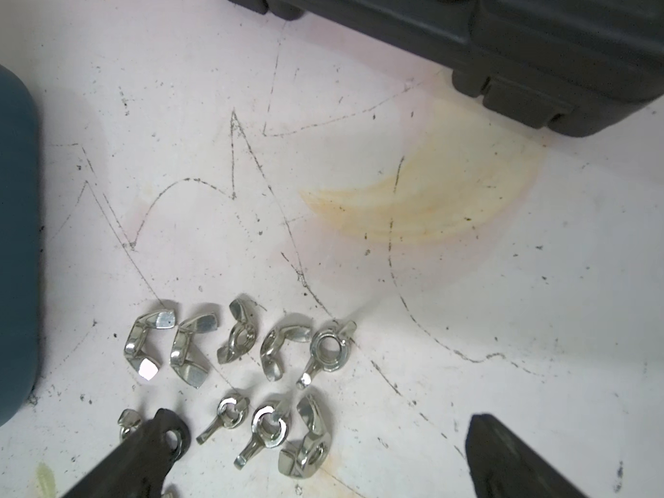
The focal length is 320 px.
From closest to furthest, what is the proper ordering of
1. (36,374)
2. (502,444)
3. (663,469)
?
(502,444) < (663,469) < (36,374)

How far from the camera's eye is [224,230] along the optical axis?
18.7cm

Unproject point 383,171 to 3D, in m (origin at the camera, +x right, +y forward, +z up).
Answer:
(0.027, 0.177, 0.039)

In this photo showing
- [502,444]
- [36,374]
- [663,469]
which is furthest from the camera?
[36,374]

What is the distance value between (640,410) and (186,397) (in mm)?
223

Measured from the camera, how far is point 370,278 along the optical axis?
6.82 inches

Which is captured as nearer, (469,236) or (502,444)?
(502,444)

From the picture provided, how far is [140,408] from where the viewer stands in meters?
0.186

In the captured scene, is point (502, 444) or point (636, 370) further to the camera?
point (636, 370)

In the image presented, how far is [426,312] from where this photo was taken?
6.61 inches

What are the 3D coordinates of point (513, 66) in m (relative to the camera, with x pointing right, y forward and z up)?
(0.070, 0.130, 0.066)

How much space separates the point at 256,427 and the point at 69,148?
0.679ft

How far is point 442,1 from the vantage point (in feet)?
0.444

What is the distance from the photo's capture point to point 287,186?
18.4 cm

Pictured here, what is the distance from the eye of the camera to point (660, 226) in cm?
15.7

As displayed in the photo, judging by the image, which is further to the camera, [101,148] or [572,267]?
[101,148]

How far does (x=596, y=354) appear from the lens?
0.512ft

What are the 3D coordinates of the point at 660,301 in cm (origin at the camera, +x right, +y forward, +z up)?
(14.7, 15.5, -2.2)

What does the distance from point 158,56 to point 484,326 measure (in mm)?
243

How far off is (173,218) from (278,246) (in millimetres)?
69

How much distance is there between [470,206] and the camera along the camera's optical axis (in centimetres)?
16.9

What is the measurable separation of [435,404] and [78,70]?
29.5 centimetres

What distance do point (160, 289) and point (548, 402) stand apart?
0.694 feet
